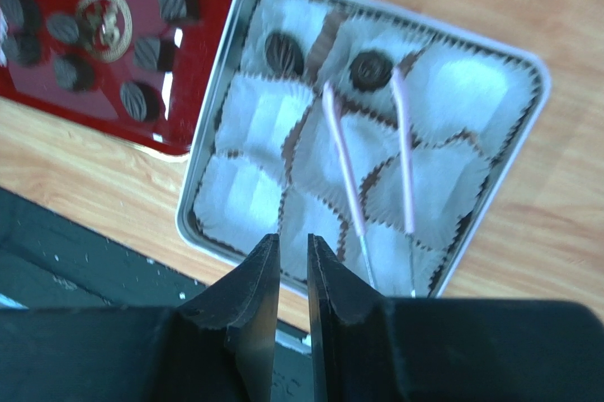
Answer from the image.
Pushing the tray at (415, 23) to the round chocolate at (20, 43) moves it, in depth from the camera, farther
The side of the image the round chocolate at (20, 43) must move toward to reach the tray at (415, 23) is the right.
